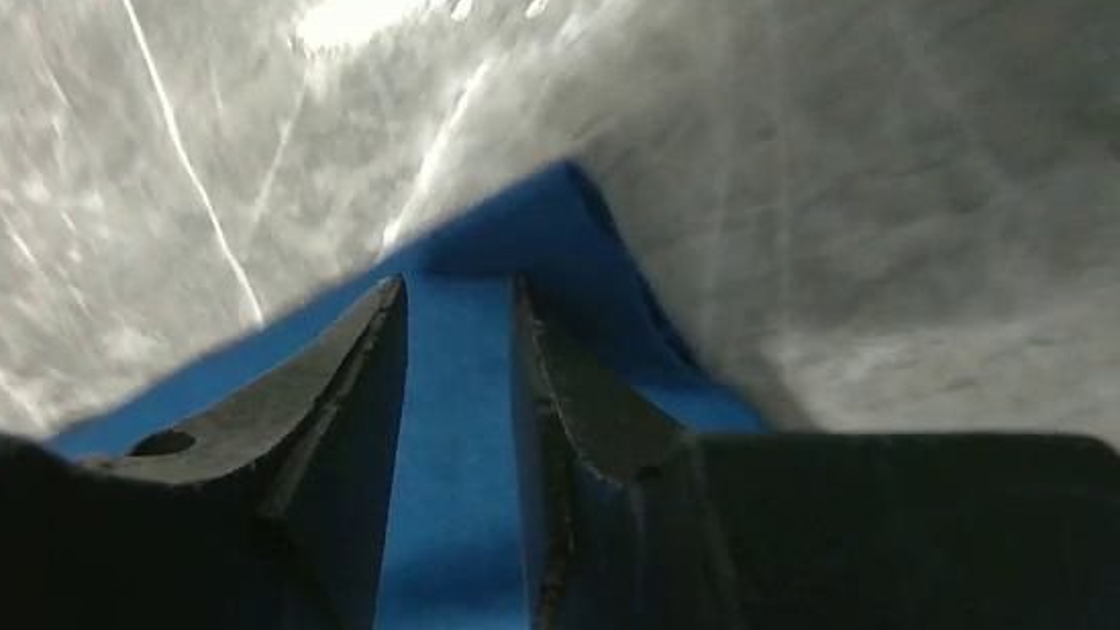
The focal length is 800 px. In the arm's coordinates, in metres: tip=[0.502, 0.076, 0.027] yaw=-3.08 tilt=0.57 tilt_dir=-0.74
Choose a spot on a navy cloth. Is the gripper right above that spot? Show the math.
Navy cloth: at (451, 614)
Spot straight below the gripper: (479, 272)
Error right in the picture ~ -0.007 m
Error up in the picture ~ -0.103 m
Picture right, in the arm's axes = (cos(yaw), sin(yaw)) = (cos(-3.08), sin(-3.08)) = (-0.998, -0.062)
Picture up, in the arm's axes = (-sin(yaw), cos(yaw)) = (0.062, -0.998)
Move = error right * picture right + error up * picture up = -0.007 * (-0.998, -0.062) + (-0.103) * (0.062, -0.998) = (0.001, 0.103) m
Target = tip + move = (0.502, 0.076) + (0.001, 0.103) = (0.503, 0.179) m
Length of the move = sqrt(0.001**2 + 0.103**2) = 0.103 m
Lined up (within 0.02 m)? 0.103 >= 0.02, so no
